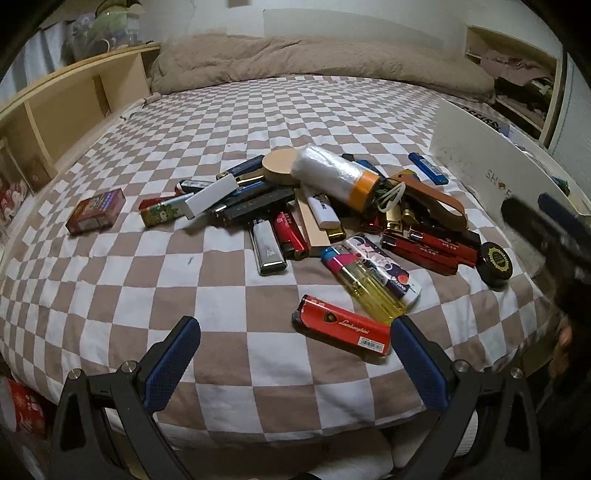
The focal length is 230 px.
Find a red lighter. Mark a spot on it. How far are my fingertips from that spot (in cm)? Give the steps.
Where the fingertips would meet: at (292, 312), depth: about 13.1 cm
Red lighter: at (314, 314), depth: about 14.9 cm
Forward = object depth - fingertip depth = 14.9 - 13.1 = 1.8 cm
Right of the fingertips: about 1.5 cm
Down from the fingertips: about 0.6 cm
Total distance = sqrt(forward^2 + right^2 + down^2) = sqrt(1.8^2 + 1.5^2 + 0.6^2) = 2.4 cm
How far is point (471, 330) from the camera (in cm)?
14.2
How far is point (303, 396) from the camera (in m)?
0.13
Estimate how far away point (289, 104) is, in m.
0.50
